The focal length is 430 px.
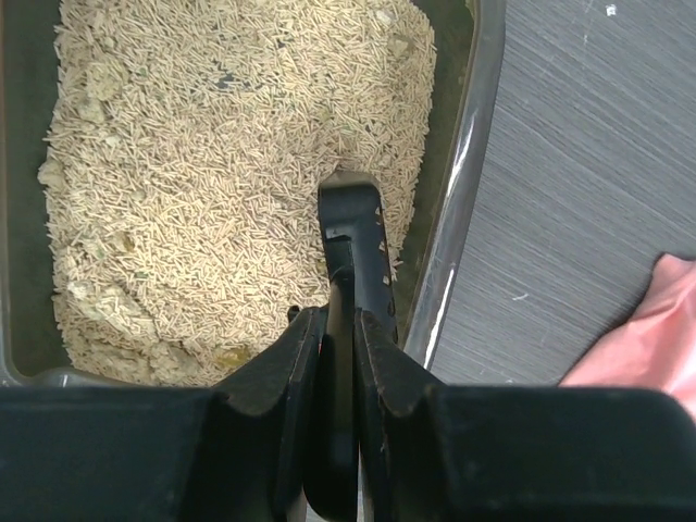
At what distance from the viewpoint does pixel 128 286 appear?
28.4 centimetres

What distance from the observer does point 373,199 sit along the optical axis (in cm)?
19.9

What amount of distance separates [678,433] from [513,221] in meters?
0.310

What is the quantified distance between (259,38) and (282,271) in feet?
0.478

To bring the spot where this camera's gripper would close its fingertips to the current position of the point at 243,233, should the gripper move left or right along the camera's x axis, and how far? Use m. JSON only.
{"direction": "left", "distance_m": 0.063}

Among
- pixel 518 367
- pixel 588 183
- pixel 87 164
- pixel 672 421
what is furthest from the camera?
pixel 518 367

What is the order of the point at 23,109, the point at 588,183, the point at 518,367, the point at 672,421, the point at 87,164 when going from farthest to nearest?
the point at 518,367 → the point at 588,183 → the point at 87,164 → the point at 23,109 → the point at 672,421

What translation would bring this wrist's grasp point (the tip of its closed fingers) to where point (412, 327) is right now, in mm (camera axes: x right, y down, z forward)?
(41, 16, 87)

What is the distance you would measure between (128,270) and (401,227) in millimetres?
187

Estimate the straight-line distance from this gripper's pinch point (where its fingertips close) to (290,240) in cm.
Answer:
14.3

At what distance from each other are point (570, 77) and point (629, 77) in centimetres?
4.5

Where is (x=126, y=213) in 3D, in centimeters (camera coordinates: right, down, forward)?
(-13.8, -3.3, 27.2)

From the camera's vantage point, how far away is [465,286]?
32.9 centimetres

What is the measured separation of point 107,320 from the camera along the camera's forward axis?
0.285 m

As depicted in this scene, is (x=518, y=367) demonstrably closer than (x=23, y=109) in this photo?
No

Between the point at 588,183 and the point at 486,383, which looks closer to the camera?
the point at 588,183

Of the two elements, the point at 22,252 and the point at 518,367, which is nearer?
the point at 22,252

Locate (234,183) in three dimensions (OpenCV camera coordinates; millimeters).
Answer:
(-70, -53, 276)

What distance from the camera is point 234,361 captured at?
0.301 m

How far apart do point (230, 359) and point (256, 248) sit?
3.25 inches

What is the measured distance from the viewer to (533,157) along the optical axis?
0.310 m

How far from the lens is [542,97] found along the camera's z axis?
0.300m

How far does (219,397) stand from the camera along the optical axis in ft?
0.132

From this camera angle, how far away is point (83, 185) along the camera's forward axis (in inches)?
10.36

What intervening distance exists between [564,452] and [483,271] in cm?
31.1

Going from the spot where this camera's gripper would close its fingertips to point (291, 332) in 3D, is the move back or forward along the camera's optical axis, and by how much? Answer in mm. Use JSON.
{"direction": "back", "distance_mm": 33}

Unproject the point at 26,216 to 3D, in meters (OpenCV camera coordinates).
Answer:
(-0.186, -0.029, 0.249)
